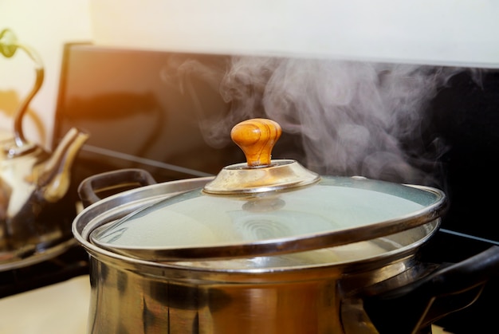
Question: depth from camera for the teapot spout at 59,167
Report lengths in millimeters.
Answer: approximately 851 mm

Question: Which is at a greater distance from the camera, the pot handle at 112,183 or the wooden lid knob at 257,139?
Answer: the pot handle

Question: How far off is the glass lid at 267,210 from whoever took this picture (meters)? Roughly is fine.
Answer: approximately 0.56 m

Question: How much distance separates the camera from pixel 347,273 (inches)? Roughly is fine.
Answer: approximately 20 in

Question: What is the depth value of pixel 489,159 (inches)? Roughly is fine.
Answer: approximately 25 in

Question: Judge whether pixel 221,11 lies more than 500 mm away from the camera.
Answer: yes

